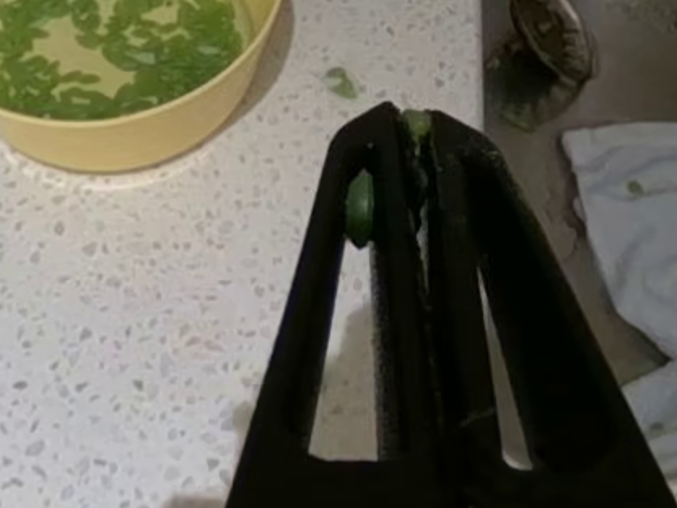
Compute the depth of pixel (560, 145) in camera coordinates. Reply in plain English.
Pixel (560, 145) is at a depth of 0.543m.

Which is closer to the camera if you compare pixel (57, 427) and pixel (645, 186)? Reply in plain English.
Between pixel (57, 427) and pixel (645, 186), the one more in the foreground is pixel (57, 427).

Does the camera see pixel (218, 440) at a greater distance than pixel (539, 127)?
No

How far is pixel (645, 186) from pixel (57, 427)? Reply in plain English.
From pixel (645, 186) to pixel (57, 427) it is 0.326m.

